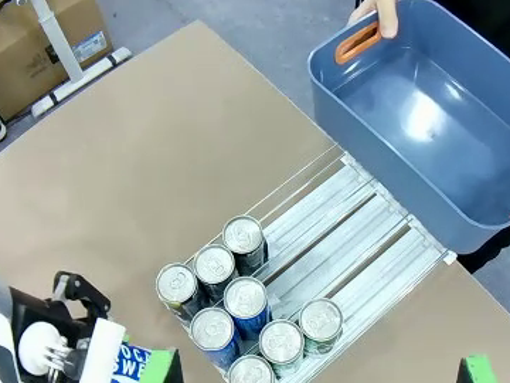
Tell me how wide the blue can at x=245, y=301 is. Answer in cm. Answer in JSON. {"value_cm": 4.5}
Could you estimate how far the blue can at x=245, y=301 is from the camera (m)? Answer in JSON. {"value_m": 0.587}
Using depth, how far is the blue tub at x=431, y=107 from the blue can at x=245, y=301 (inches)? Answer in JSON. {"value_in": 13.3}
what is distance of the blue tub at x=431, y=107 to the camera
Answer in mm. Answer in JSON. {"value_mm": 638}
